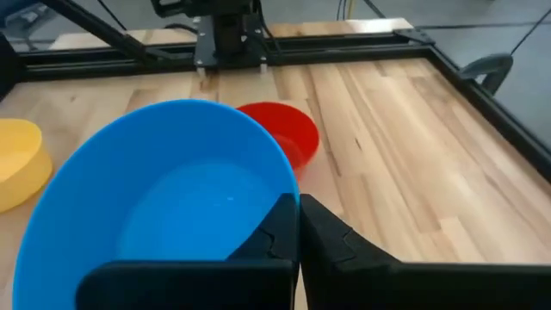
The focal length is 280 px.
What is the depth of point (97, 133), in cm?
13.1
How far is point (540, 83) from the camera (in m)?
2.016
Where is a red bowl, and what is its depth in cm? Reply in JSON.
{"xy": [289, 125], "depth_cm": 35.7}
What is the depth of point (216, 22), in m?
0.445
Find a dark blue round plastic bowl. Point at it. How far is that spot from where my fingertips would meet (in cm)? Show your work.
Where the fingertips would meet: at (300, 204), depth ≈ 10.9 cm
Dark blue round plastic bowl: at (164, 192), depth ≈ 15.5 cm
Ahead = object depth - fingertip depth = 15.5 - 10.9 = 4.6 cm
Right of the fingertips ≈ -7.1 cm
Down from the fingertips ≈ 0.1 cm
Total distance = sqrt(ahead^2 + right^2 + down^2) = sqrt(4.6^2 + (-7.1)^2 + 0.1^2) = 8.5 cm
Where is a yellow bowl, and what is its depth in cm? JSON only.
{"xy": [26, 162], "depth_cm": 28.6}
